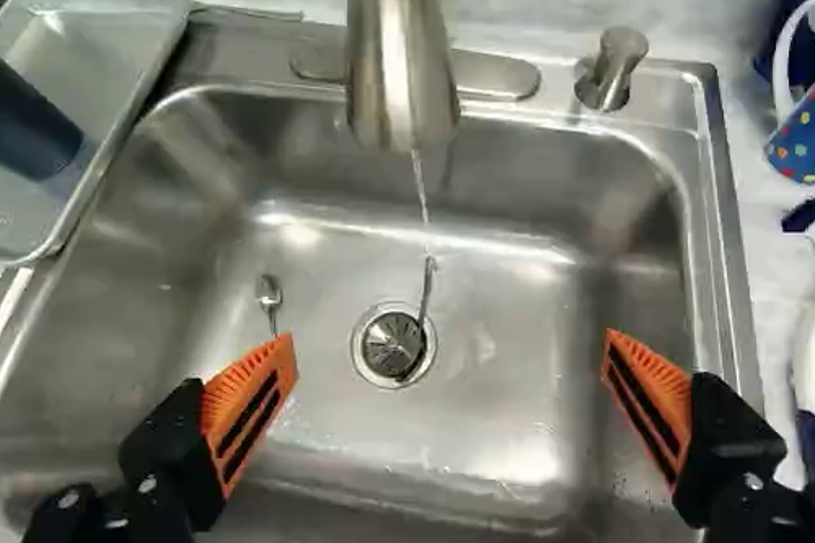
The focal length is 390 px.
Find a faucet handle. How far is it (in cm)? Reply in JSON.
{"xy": [602, 88], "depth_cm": 37.5}
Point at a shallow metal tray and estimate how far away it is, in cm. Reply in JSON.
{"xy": [92, 48], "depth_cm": 43.1}
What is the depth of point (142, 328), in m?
0.420
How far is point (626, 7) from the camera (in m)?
0.391
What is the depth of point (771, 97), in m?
0.383
